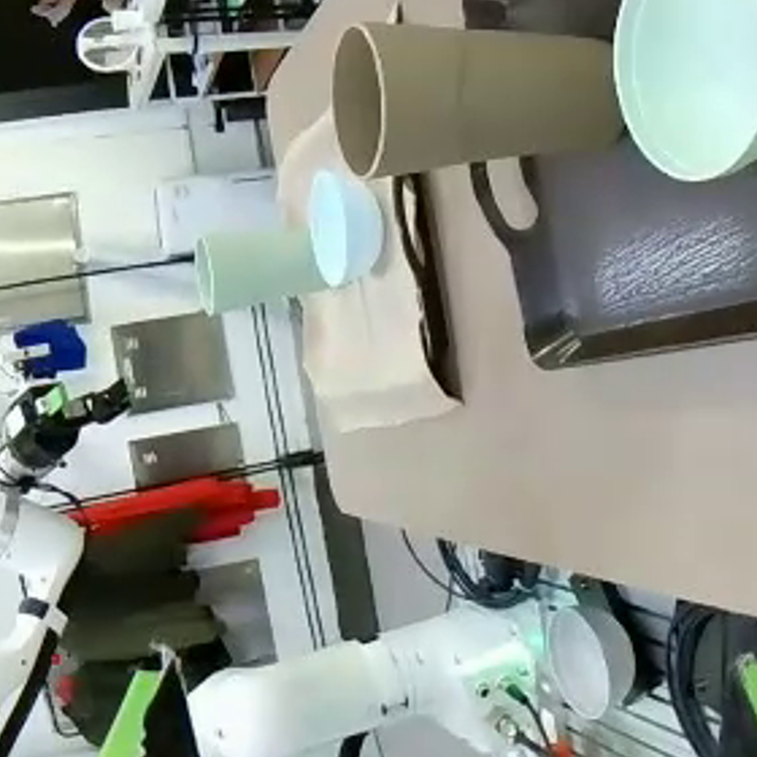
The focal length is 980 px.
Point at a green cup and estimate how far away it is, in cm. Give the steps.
Location: (247, 269)
Opposite edges: (249, 230), (266, 301)
Apparent size = sqrt((266 - 249)**2 + (301 - 230)**2) = 73 px
True size ~ 8.1 cm
Distance = focal length * true size / apparent size = 980 * 8.1 / 73 = 108.7 cm
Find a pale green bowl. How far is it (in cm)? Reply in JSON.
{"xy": [709, 31], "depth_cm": 45.4}
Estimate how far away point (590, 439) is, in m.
0.686
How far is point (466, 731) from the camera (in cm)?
115.0
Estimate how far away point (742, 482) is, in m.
0.537
